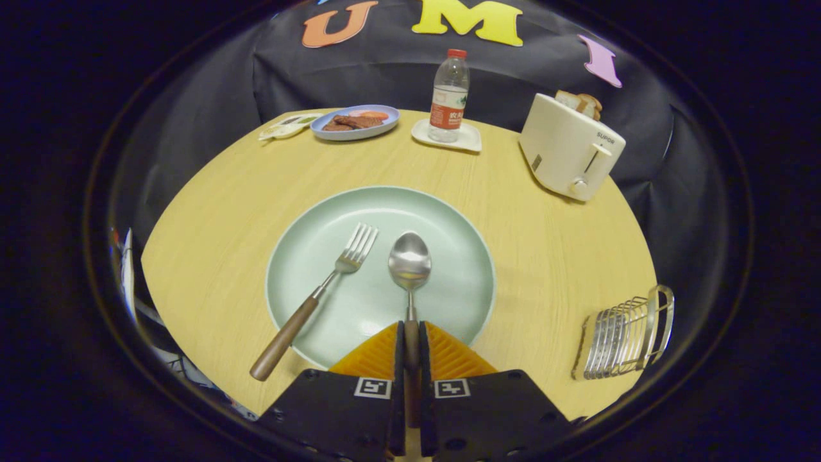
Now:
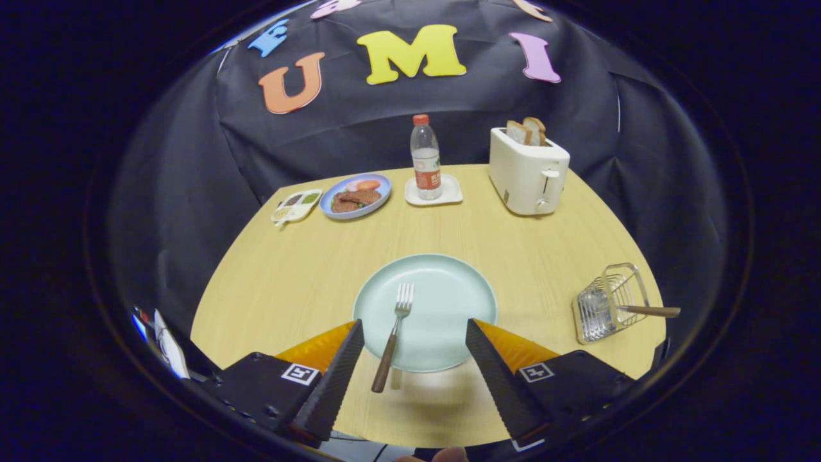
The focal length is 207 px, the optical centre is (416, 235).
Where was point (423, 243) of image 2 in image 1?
[413, 182]
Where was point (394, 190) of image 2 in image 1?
[400, 124]
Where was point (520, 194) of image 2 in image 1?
[556, 163]
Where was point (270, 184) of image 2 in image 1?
[278, 109]
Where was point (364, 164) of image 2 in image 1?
[382, 102]
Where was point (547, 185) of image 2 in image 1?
[592, 164]
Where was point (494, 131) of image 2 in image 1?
[539, 95]
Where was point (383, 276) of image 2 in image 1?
[339, 207]
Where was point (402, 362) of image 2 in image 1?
[315, 344]
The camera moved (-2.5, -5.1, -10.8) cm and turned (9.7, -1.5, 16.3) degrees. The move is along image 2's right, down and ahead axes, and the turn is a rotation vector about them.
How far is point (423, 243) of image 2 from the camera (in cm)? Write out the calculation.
Same point in image 1: (413, 182)
Lens distortion: too large to triangulate
Depth ≈ 39.4 cm
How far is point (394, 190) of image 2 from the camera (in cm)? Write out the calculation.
Same point in image 1: (400, 124)
Lens distortion: too large to triangulate
Depth ≈ 56.5 cm
